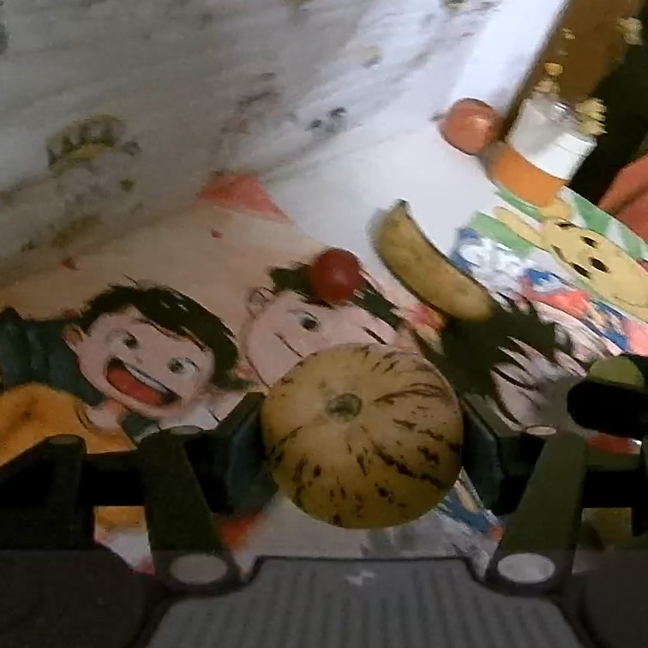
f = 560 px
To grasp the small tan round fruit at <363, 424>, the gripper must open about 1.8 inches.
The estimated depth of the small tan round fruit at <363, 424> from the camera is 4.8 inches.
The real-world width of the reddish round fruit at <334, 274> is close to 1.1 inches.
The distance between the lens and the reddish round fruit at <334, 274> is 12.0 inches.
